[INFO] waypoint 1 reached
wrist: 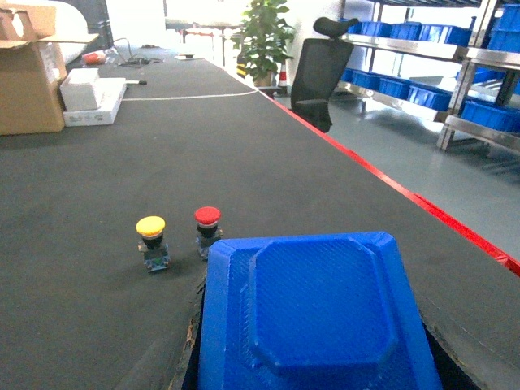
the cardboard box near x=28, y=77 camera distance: 890 mm
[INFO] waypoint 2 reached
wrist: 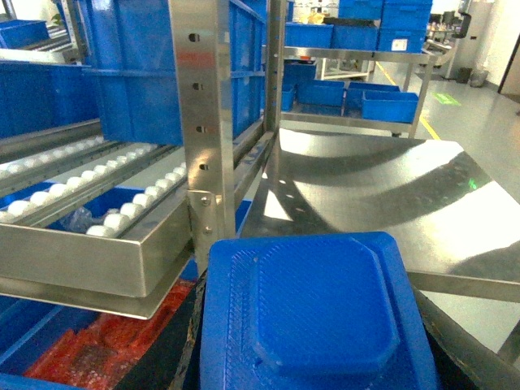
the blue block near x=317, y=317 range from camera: 65 mm
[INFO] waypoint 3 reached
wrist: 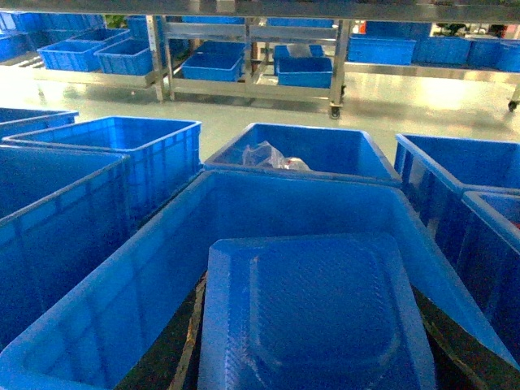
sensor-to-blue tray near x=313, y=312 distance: 64 mm
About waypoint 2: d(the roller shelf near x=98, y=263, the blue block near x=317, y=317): 332 mm
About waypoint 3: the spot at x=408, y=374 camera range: 60 mm
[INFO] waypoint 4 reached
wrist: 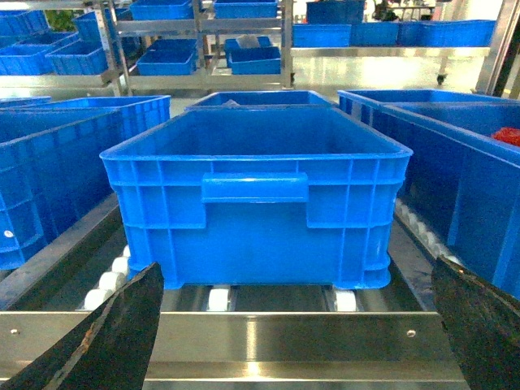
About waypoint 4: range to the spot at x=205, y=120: 716 mm
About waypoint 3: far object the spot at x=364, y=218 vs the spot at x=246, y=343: the spot at x=364, y=218
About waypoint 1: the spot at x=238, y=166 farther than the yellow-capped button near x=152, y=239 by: 367 mm
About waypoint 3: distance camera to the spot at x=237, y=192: 568 mm
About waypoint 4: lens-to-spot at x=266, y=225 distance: 344 mm
